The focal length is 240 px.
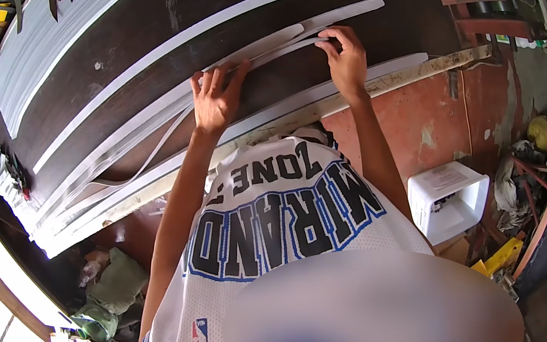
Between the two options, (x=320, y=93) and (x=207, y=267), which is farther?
(x=320, y=93)

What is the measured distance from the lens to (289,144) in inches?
14.15

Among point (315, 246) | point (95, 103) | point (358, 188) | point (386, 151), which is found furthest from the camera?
point (95, 103)

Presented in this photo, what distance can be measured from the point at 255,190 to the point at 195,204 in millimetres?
129

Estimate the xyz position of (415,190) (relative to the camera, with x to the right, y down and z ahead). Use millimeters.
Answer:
(959, 119, 1372)

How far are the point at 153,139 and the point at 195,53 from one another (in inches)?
7.95

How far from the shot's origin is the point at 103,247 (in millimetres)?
1618

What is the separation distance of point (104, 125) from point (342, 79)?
0.524 metres

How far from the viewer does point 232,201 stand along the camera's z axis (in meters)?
0.317

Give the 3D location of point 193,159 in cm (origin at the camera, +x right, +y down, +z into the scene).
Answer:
(-13.8, -2.1, 39.3)

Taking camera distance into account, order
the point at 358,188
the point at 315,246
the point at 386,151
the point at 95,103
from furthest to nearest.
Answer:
the point at 95,103
the point at 386,151
the point at 358,188
the point at 315,246

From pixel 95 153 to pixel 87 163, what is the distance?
0.051 metres

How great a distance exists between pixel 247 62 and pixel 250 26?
0.083 m

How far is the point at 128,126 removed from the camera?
43.8 cm

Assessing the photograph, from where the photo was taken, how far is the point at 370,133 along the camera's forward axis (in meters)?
0.368

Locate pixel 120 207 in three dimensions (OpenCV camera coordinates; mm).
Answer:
(-412, 95, 532)

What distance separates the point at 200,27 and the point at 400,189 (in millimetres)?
469

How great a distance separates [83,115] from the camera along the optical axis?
41.4cm

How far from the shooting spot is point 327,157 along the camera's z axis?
311 mm

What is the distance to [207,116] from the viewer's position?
39.9 cm

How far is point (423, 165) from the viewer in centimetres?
147.5

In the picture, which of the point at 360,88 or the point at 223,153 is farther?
the point at 223,153
